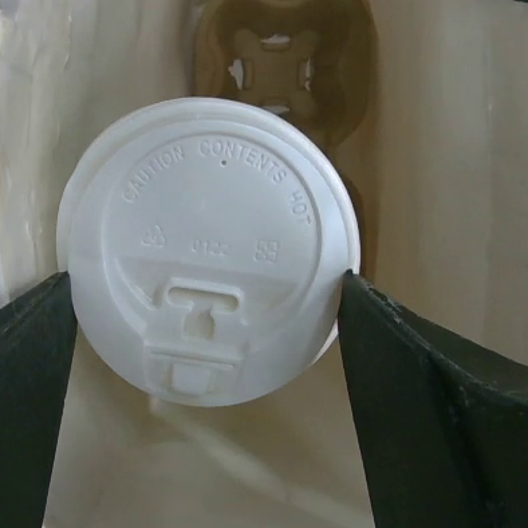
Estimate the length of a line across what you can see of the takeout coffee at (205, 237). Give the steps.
Actual span ≈ 8.2 cm
Opposite edges: (159, 103), (261, 396)
Span in pixels = √((261 - 159)² + (396 - 103)²) = 310 px
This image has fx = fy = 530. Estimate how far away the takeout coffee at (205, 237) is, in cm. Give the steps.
Distance = focal length × actual span / span in pixels = 530 × 8.2 / 310 = 14.0 cm
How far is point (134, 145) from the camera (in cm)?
13.8
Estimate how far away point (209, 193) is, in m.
0.141
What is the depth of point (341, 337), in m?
0.141
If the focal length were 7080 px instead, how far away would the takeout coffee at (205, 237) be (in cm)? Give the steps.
Distance = focal length × actual span / span in pixels = 7080 × 8.2 / 310 = 187.3 cm
